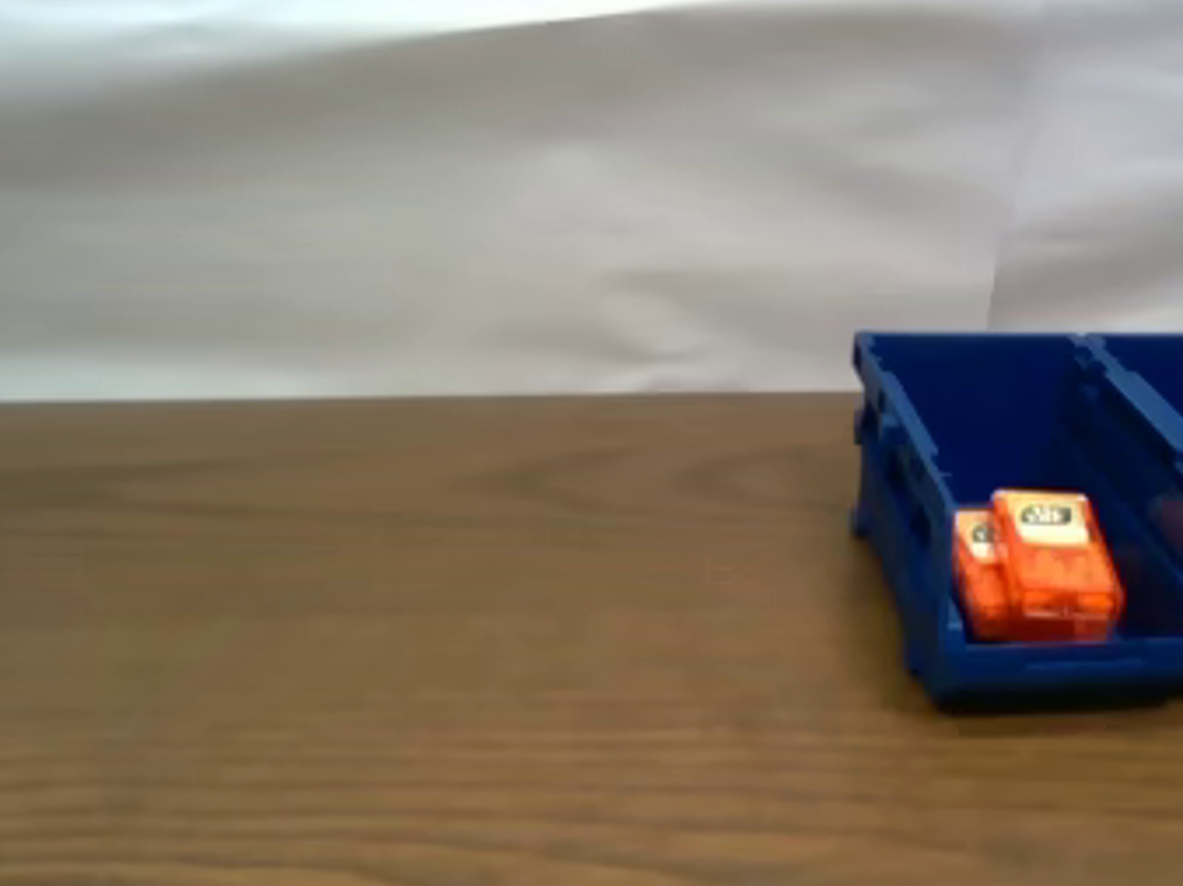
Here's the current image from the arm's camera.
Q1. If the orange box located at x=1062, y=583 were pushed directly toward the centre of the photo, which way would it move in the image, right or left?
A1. left

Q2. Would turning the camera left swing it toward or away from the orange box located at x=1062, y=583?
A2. away from

